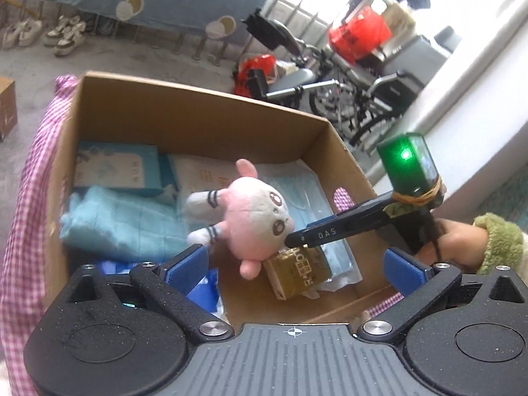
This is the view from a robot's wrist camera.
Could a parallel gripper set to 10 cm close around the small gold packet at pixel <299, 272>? Yes.
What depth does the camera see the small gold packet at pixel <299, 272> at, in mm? Roughly 293 mm.
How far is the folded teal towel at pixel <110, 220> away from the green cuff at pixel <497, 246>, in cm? Roughly 38.4 cm.
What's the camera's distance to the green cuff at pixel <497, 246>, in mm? Roughly 229 mm.
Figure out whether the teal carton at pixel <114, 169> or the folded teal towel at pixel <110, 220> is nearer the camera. The folded teal towel.
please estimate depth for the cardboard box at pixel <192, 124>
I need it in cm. Roughly 32.6 cm.
